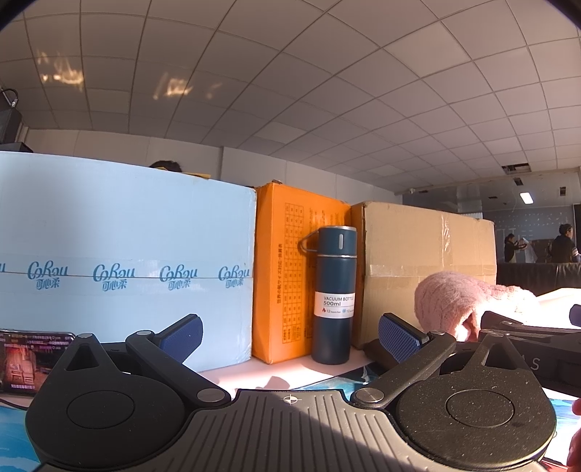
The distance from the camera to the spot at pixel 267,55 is 6.2 ft.
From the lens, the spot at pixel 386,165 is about 14.3 ft away.
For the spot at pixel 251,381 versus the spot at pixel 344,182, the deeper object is the spot at pixel 344,182.
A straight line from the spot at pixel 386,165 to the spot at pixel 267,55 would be 10.2 ft long.
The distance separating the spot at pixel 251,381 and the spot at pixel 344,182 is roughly 16.9 ft.
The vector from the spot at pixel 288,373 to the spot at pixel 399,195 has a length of 20.3 ft.
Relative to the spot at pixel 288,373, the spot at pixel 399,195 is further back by 18.0 ft.
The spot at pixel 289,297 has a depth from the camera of 1.4 ft.
